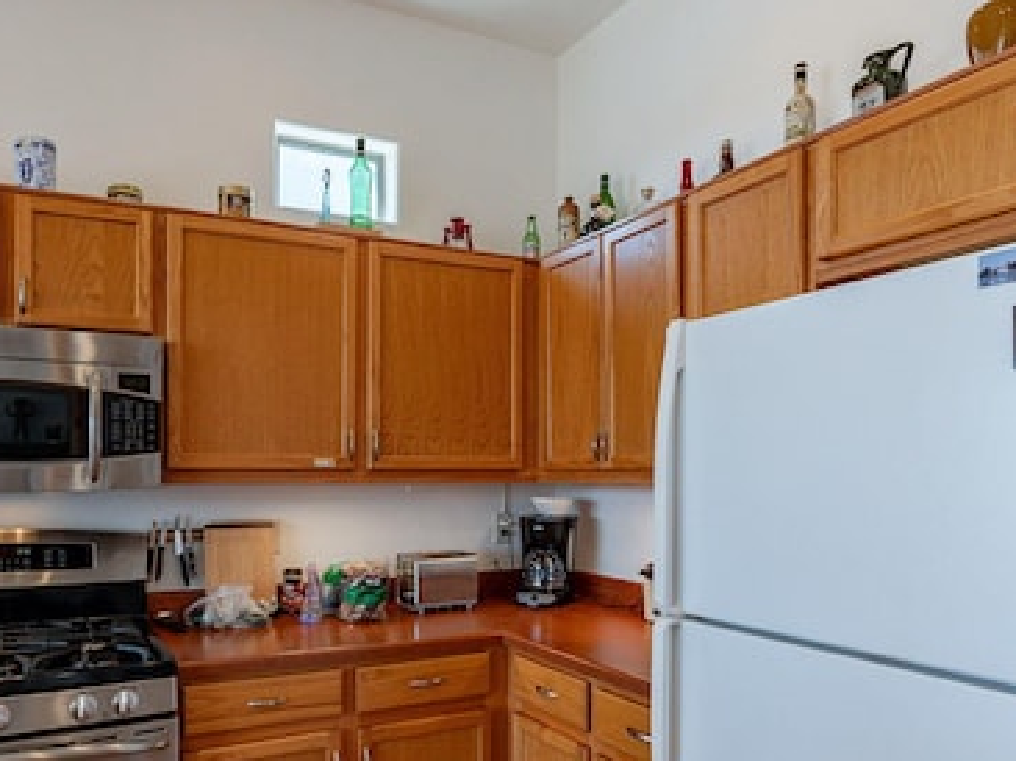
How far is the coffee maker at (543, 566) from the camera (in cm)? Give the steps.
Opposite edges: (546, 512), (543, 608)
Physical size ≈ 35.3 cm
Size in pixels = √((546 - 543)² + (608 - 512)²) = 96 px
Focal length ≈ 810 px
Distance = focal length × physical size / size in pixels = 810 × 35.3 / 96 = 297.8 cm
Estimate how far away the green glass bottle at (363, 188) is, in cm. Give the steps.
Opposite edges: (361, 137), (361, 229)
Physical size ≈ 32.3 cm
Size in pixels = 229 - 137 = 92 px
Distance = focal length × physical size / size in pixels = 810 × 32.3 / 92 = 284.4 cm
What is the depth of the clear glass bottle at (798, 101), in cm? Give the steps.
Opposite edges: (799, 61), (799, 141)
Physical size ≈ 20.4 cm
Size in pixels = 141 - 61 = 80 px
Distance = focal length × physical size / size in pixels = 810 × 20.4 / 80 = 206.6 cm
